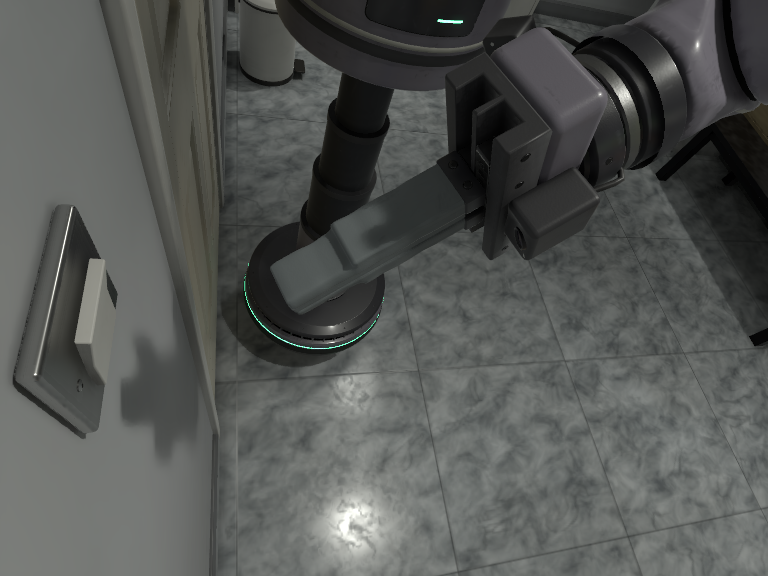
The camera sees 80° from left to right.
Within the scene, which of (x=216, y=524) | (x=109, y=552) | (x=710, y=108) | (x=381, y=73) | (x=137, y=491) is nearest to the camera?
(x=710, y=108)

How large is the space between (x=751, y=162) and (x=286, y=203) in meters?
2.09

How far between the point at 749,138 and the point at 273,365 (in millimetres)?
2432

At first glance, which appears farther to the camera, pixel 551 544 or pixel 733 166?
pixel 733 166

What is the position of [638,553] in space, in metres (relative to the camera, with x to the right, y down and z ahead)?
(0.811, 0.846, 1.457)

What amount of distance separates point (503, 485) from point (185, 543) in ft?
3.51

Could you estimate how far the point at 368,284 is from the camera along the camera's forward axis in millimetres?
1386

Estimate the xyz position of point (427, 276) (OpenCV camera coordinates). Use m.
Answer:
(0.171, -0.045, 1.798)

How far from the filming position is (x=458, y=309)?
1.76 meters

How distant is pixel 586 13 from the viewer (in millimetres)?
3236

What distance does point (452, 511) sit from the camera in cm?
137.8

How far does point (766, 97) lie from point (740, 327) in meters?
2.39

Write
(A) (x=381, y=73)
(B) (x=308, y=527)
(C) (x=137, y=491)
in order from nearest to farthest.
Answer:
(C) (x=137, y=491)
(A) (x=381, y=73)
(B) (x=308, y=527)

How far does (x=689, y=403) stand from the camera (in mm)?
1810

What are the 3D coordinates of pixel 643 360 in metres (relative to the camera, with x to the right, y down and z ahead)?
(1.056, 0.295, 1.861)

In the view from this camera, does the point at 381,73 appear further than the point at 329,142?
No

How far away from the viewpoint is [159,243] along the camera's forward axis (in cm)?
47.7

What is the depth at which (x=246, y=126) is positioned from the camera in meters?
1.96

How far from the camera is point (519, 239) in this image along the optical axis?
21.7cm

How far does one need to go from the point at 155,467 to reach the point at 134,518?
0.09 m

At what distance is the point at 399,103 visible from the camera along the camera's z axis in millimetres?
2297

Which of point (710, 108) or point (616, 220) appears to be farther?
point (616, 220)

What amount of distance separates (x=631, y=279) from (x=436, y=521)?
4.648 ft
